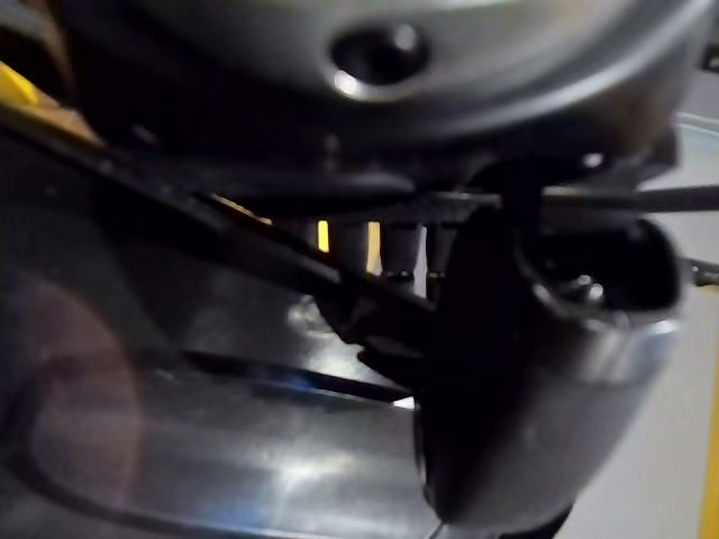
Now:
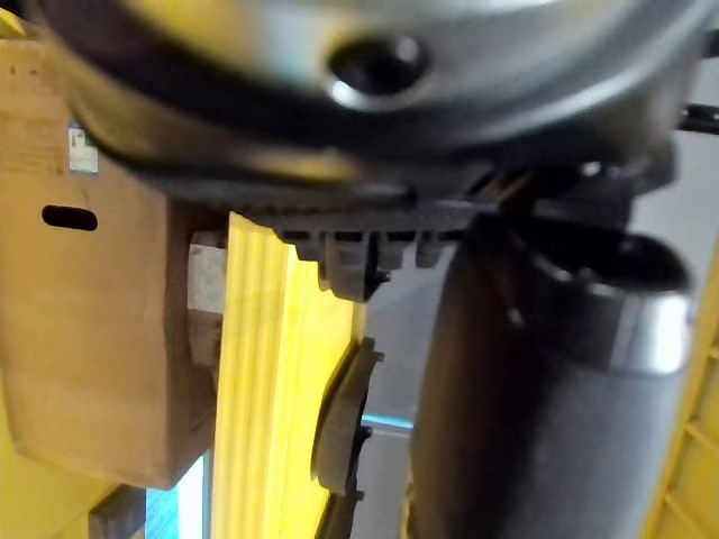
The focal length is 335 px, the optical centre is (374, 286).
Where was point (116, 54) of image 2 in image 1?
on the gripper
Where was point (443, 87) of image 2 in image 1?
moved
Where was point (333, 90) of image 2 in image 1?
moved
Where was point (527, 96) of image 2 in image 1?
moved
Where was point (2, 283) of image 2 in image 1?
out of view
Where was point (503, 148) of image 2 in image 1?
on the gripper
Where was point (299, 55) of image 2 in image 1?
moved
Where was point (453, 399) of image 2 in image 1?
on the gripper
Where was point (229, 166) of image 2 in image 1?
on the gripper
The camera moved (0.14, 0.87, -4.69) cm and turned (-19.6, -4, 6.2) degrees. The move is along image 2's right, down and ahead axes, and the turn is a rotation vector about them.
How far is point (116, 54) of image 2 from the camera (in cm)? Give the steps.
Match in image 1: it moves with the camera, so can't triangulate
Depth ~ 4.0 cm
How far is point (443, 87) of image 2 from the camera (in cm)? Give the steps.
Match in image 1: it moved, so can't triangulate
Depth ~ 4.3 cm
